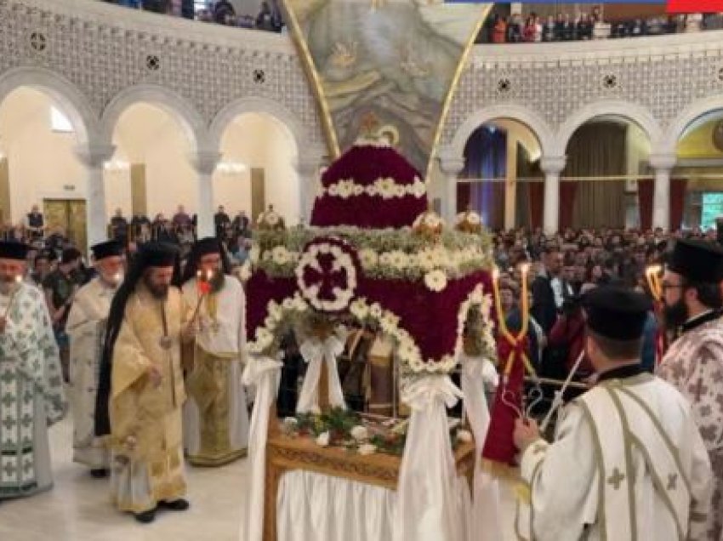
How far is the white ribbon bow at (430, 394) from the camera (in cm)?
345.5
